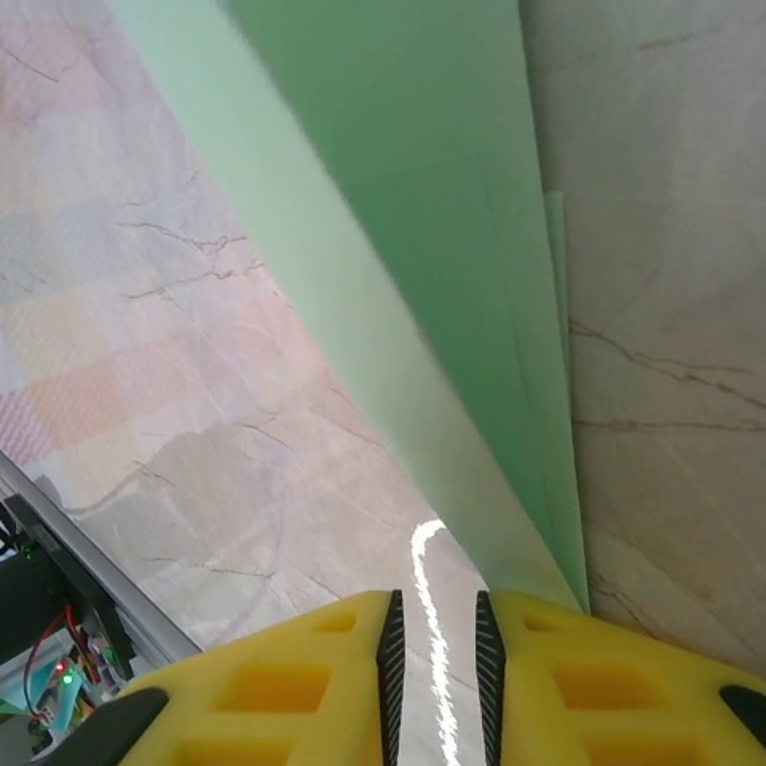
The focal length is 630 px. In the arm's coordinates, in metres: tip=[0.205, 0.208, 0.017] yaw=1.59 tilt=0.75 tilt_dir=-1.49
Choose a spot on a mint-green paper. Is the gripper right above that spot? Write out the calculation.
Mint-green paper: pixel (431, 310)
Where the gripper would land: (485, 581)
Offset right in the picture ≈ -0.004 m
Offset up in the picture ≈ 0.047 m
Picture right, in the arm's axes = (cos(yaw), sin(yaw)) = (cos(1.59), sin(1.59)) = (-0.019, 1.000)
Picture up, in the arm's axes = (-sin(yaw), cos(yaw)) = (-1.000, -0.019)
Move = offset right × picture right + offset up × picture up = -0.004 × (-0.019, 1.000) + 0.047 × (-1.000, -0.019) = (-0.047, -0.005) m
Target = tip + move = (0.205, 0.208) + (-0.047, -0.005) = (0.158, 0.203) m
Length of the move = √((-0.047)² + (-0.005)²) = 0.047 m
Lined up (within 0.02 m)? 0.047 ≥ 0.02, so no
